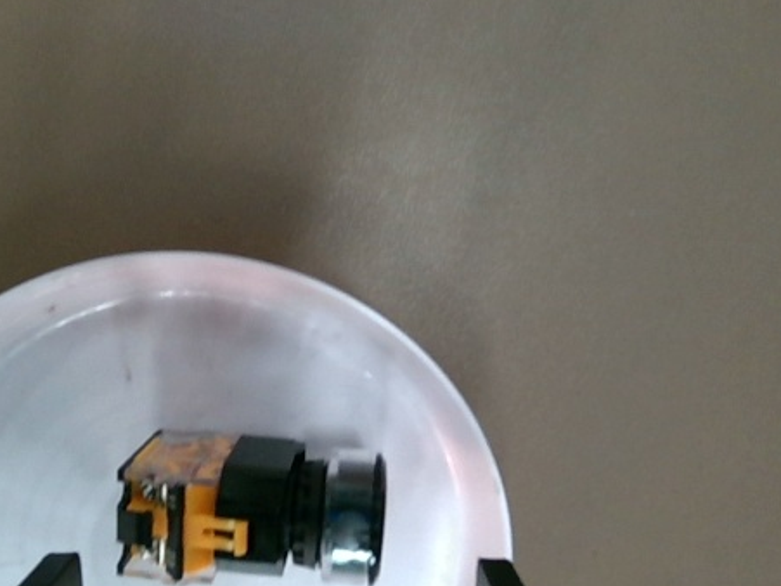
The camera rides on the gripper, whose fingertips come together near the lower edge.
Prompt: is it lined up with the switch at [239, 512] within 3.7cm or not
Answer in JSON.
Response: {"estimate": true}

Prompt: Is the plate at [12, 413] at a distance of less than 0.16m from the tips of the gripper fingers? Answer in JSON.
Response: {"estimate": true}

